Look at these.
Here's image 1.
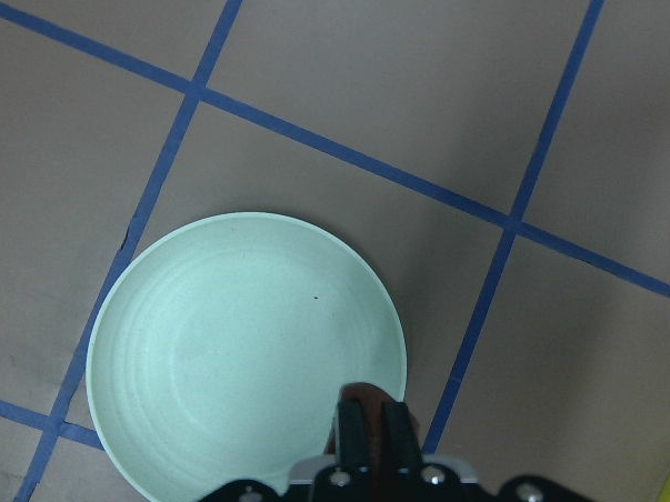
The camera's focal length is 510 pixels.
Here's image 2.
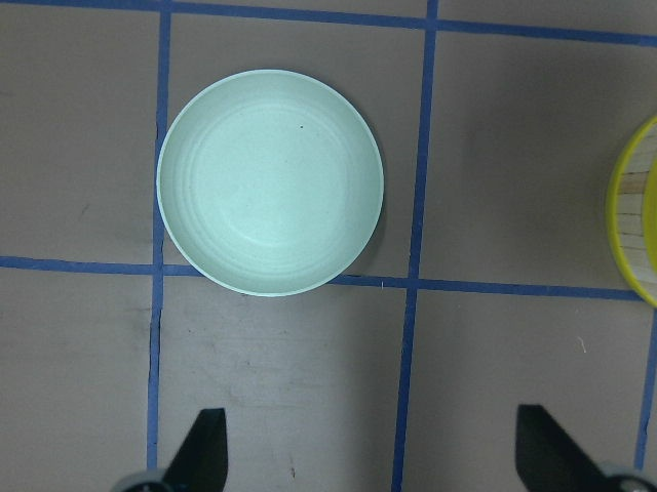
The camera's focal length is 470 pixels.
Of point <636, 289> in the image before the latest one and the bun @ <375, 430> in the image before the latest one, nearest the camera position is the bun @ <375, 430> in the image before the latest one.
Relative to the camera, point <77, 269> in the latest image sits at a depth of 450 mm.
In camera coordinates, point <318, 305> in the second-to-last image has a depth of 352 mm.
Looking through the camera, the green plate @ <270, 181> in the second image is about 443 mm away.
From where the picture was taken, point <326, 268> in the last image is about 439 mm away.
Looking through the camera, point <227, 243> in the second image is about 445 mm away.
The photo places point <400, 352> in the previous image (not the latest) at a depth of 336 mm.
